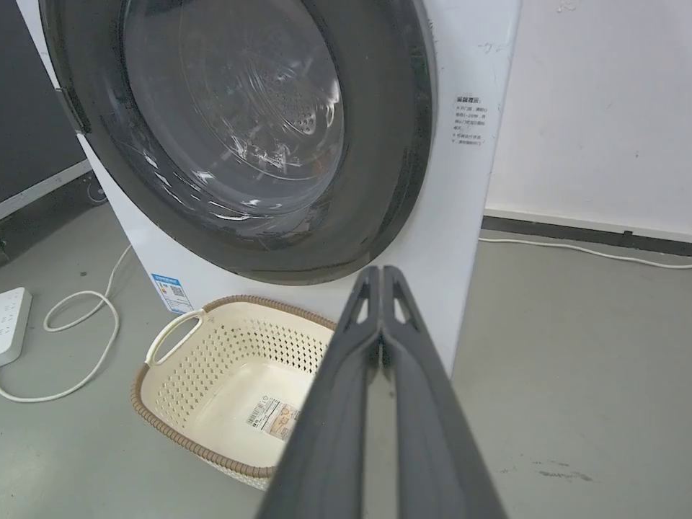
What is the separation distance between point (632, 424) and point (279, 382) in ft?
2.028

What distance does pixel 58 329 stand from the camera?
32.98 inches

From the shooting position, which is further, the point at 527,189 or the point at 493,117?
the point at 527,189

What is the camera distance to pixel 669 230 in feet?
2.662

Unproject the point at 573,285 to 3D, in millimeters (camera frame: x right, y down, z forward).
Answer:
(539, 63, 799)

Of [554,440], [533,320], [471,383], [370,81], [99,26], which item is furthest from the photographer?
[533,320]

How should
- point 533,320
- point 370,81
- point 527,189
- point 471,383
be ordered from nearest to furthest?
point 370,81
point 471,383
point 533,320
point 527,189

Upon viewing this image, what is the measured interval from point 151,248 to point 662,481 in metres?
0.927

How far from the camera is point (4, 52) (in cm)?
92.4

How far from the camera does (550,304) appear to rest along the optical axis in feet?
2.508

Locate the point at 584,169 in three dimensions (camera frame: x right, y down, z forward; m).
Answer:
(0.577, -0.219, 0.809)

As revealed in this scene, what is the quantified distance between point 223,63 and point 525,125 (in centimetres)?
68.6

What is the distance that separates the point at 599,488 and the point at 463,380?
0.251 m

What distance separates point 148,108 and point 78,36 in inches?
4.10

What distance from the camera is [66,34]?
42.2cm

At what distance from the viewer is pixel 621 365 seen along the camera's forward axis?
0.629 m

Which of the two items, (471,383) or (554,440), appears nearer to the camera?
(554,440)

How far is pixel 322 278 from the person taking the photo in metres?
0.487

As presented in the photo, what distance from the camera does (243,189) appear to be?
54.4 cm

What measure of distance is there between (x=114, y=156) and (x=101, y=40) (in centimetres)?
15.0

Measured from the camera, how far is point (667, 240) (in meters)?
0.816

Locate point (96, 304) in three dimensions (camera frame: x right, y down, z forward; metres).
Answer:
(-0.614, 0.110, 0.896)

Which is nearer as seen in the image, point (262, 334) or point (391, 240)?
point (391, 240)
